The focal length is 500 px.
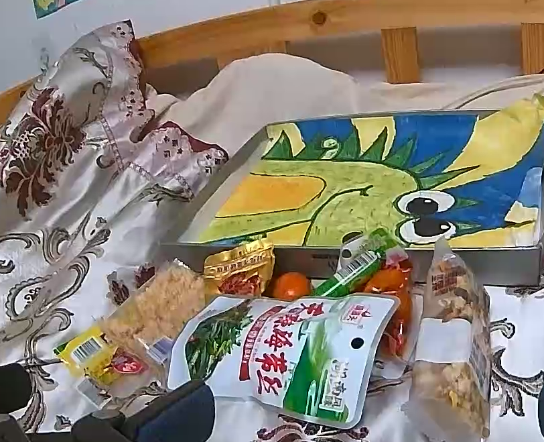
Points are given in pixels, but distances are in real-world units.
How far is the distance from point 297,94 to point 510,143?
288 mm

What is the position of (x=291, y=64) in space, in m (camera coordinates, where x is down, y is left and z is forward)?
(-0.213, -0.020, 0.664)

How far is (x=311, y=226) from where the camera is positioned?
483mm

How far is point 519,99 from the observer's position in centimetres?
51.1

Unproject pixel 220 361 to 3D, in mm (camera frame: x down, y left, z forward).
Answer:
(89, 35, 316)

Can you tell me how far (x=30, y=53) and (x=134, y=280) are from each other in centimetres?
79.2

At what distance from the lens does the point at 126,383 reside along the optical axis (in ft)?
1.168

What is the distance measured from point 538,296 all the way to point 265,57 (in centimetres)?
51.3

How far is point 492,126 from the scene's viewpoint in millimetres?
504

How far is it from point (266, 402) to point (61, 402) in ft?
0.576

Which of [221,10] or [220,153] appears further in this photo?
[221,10]

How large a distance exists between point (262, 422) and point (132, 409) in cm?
9.8

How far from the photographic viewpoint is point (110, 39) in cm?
72.9

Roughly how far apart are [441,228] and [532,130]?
0.165m

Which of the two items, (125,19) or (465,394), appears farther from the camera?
(125,19)

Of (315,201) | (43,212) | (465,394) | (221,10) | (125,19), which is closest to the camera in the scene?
(465,394)

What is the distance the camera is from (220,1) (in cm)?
77.5

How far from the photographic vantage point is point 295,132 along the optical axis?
2.084 ft

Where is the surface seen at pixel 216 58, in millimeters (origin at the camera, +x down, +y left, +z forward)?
(-254, 95, 760)

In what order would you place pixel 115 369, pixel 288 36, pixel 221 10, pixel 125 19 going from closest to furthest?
pixel 115 369 < pixel 288 36 < pixel 221 10 < pixel 125 19

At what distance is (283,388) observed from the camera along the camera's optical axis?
0.282 metres

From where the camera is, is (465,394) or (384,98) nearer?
(465,394)

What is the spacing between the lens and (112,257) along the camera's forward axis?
47.5 centimetres
